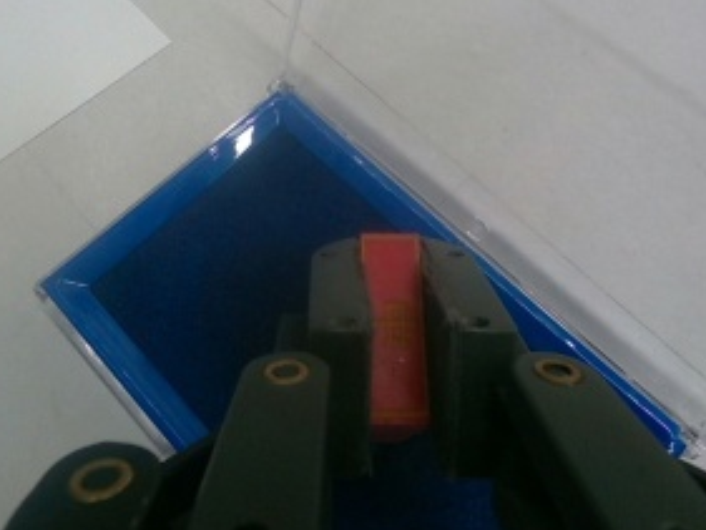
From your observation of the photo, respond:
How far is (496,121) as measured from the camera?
0.168 meters

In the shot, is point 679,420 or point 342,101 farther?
point 342,101

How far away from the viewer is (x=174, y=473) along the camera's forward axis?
64mm

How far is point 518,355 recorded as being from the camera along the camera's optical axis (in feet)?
0.251

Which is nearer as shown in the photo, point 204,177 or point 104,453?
point 104,453

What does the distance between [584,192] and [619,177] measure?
0.012 m

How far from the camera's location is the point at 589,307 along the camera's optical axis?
14.9 centimetres

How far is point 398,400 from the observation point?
0.089m

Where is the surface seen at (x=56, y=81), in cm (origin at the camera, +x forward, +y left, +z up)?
(17.2, 9.6, 5.9)

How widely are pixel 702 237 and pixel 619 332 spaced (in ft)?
0.128

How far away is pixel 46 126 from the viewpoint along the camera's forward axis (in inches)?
6.55

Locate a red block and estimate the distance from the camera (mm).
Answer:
(390,332), 94 mm

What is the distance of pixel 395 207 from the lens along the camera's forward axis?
0.461 feet

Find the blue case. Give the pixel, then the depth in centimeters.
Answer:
(187, 257), 13.6 centimeters

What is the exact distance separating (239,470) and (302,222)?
0.091m

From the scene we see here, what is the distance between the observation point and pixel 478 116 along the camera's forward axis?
168mm

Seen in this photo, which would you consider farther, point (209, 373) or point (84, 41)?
point (84, 41)

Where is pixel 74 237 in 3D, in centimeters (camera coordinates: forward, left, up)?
(15.4, 8.0, 0.8)

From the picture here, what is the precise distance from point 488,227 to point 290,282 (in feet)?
0.198
